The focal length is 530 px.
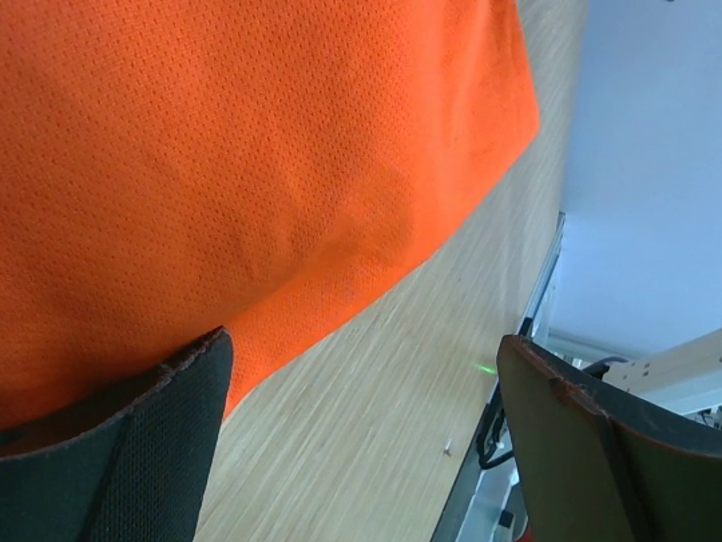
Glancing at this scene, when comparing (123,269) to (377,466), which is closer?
(123,269)

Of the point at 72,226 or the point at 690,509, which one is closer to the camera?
the point at 690,509

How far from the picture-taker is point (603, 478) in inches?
3.20

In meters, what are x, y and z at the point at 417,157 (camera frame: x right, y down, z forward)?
(0.019, -0.038, 0.178)

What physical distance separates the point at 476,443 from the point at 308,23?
54.8cm

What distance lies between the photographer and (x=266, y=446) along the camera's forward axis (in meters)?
0.19

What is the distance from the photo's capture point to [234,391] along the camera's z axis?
0.16m

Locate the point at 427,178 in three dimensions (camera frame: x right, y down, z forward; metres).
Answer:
(0.024, -0.033, 0.189)

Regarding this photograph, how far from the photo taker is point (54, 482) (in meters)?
0.06

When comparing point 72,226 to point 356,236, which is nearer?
point 72,226

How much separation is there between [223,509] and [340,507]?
0.360 feet

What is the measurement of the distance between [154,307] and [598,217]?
2.551 ft

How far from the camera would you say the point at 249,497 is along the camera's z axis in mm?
193

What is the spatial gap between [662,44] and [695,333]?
0.49m

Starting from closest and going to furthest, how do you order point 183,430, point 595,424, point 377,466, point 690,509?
point 690,509 < point 595,424 < point 183,430 < point 377,466

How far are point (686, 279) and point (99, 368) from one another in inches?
34.00

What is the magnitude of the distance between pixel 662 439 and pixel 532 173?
19.29 inches

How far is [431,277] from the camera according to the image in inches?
12.49

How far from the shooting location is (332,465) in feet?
0.83

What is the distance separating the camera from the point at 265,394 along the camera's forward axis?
186 millimetres

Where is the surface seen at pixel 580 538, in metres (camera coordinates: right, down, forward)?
(0.039, 0.047, 0.090)

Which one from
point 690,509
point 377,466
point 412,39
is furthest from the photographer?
point 377,466

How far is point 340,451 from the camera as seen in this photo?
257 millimetres
